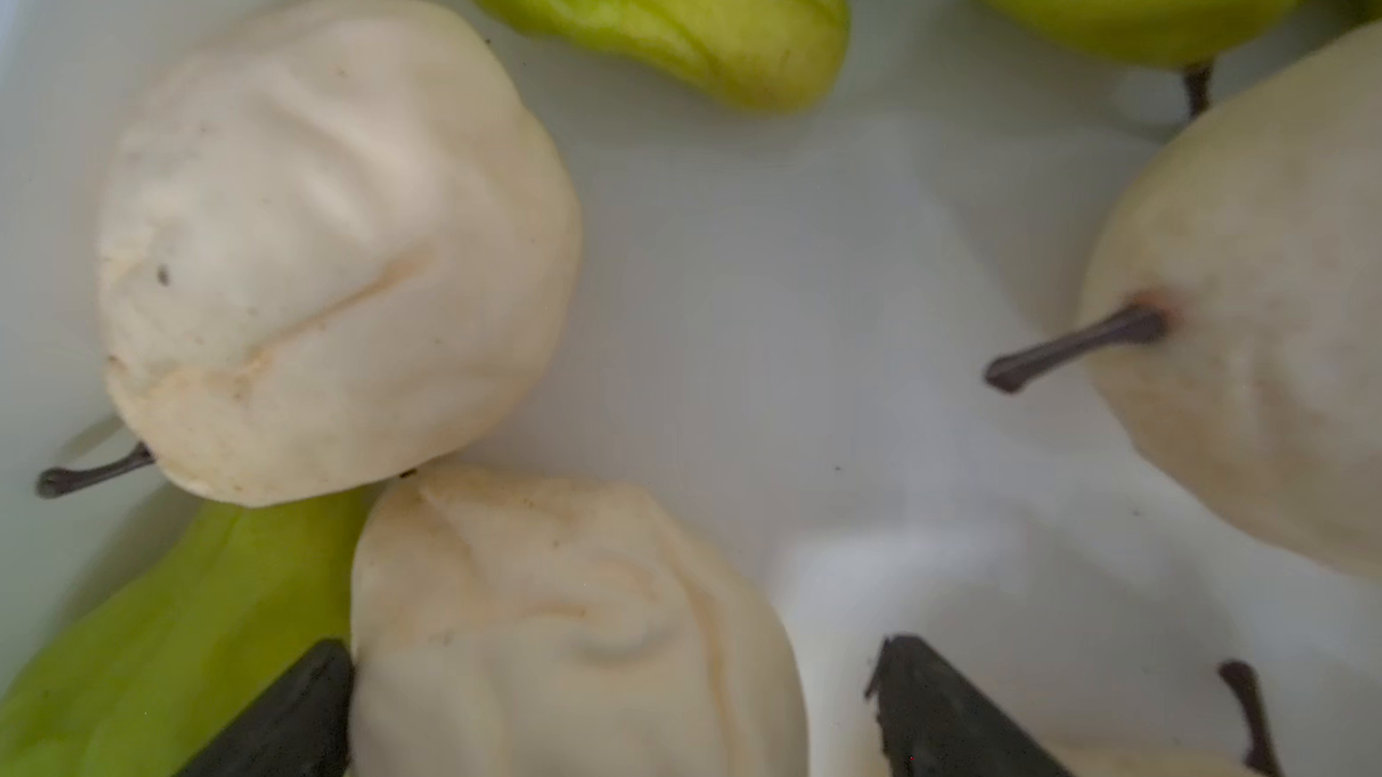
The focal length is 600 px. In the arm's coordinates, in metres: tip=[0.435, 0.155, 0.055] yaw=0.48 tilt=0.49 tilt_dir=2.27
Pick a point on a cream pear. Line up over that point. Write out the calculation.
Cream pear: at (568, 667)
Where the gripper would land: (606, 679)
Offset right in the image ≈ -0.004 m
Offset up in the image ≈ 0.010 m
Image right, in the arm's axes = (cos(yaw), sin(yaw)) = (cos(0.48), sin(0.48)) = (0.887, 0.462)
Image up, in the arm's axes = (-sin(yaw), cos(yaw)) = (-0.462, 0.887)
Move = offset right × image right + offset up × image up = -0.004 × (0.887, 0.462) + 0.010 × (-0.462, 0.887) = (-0.008, 0.007) m
Goal = tip + move = (0.435, 0.155) + (-0.008, 0.007) = (0.427, 0.162) m
Length of the move = √((-0.008)² + 0.007²) = 0.011 m
Already lined up (within 0.02 m)? 0.011 < 0.02, so yes
